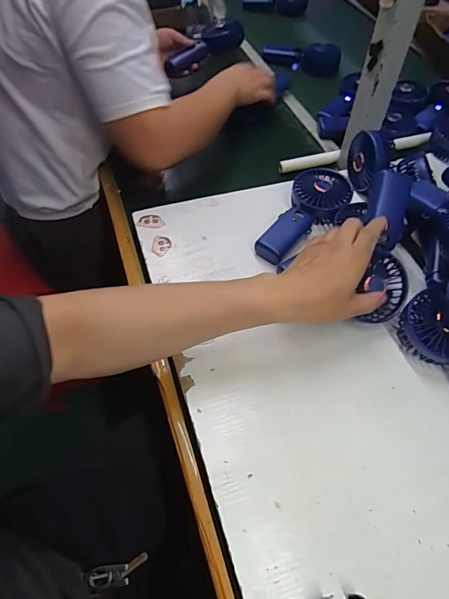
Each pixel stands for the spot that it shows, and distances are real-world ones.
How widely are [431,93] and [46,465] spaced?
101.6 cm

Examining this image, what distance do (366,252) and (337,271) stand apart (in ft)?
0.121

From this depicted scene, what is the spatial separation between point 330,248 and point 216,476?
0.264 m

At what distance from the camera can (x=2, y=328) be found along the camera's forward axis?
315 mm

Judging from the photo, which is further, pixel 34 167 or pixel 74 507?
pixel 34 167

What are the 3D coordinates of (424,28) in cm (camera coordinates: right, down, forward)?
(56.1, -76.3, 116.7)

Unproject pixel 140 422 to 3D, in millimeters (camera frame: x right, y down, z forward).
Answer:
(-132, 193, 633)

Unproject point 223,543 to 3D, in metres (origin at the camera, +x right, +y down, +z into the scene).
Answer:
(-0.001, 0.222, 0.367)

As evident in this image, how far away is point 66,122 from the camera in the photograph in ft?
2.222

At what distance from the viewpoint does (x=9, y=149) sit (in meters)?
0.696

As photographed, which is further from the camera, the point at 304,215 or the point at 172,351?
the point at 304,215

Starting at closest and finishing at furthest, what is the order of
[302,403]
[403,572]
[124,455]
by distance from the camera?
1. [403,572]
2. [302,403]
3. [124,455]

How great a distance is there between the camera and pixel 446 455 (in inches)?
16.59

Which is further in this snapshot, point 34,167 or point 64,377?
point 34,167

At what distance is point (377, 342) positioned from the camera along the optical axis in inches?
19.54

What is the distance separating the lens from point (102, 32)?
1.762 feet

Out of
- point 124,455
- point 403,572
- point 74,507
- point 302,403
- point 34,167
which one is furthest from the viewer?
point 34,167

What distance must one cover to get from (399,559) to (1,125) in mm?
802

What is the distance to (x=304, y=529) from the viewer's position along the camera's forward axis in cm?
37.4

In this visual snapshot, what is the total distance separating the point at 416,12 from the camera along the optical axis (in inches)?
21.12

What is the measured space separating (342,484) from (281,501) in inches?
2.50

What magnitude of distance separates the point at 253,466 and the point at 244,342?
0.142 metres

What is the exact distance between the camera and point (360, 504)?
38.8cm
